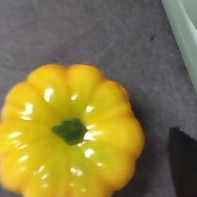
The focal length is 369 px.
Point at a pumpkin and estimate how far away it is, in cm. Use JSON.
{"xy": [67, 138], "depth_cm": 18.2}
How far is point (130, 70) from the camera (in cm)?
25.0
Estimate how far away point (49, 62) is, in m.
0.25
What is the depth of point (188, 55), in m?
0.21
